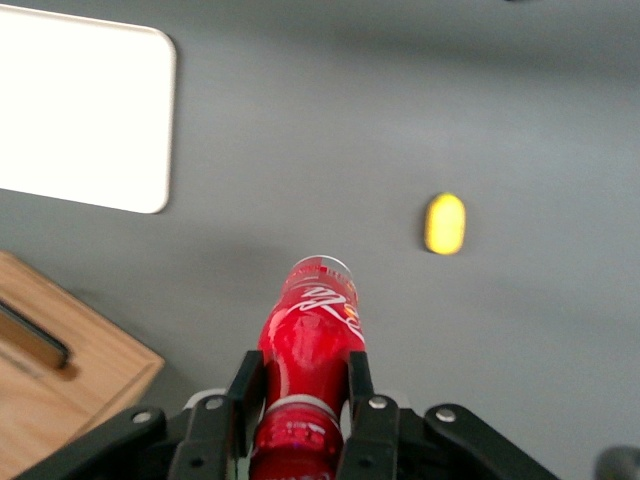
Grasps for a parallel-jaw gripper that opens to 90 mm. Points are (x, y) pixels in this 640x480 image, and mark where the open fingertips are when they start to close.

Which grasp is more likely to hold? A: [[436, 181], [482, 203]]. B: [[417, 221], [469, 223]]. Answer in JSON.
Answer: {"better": "B", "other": "slips"}

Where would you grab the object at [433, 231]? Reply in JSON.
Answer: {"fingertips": [[420, 222], [465, 223]]}

